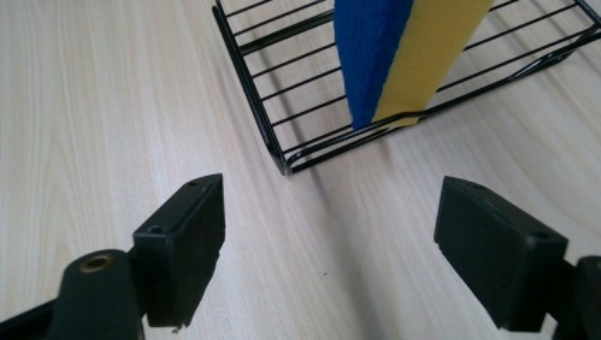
depth to the sponge at (396, 57) ... 11 centimeters.
depth order pixel (335, 145) vs pixel (284, 30) - farther ... Pixel (284, 30).
pixel (547, 74) camera distance ... 20 centimeters.
pixel (19, 255) z-depth ... 20 centimeters.
